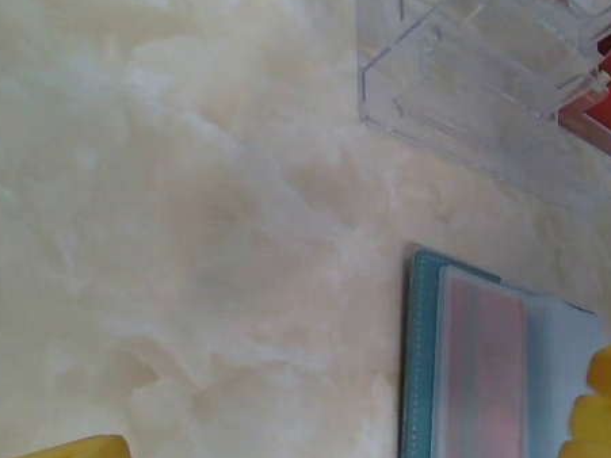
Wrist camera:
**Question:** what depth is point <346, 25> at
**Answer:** 21.8 cm

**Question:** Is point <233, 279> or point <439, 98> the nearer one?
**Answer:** point <233, 279>

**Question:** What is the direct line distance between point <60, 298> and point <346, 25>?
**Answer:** 15.2 cm

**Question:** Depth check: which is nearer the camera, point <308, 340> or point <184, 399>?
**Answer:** point <184, 399>

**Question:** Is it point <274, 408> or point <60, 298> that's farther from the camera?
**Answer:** point <274, 408>

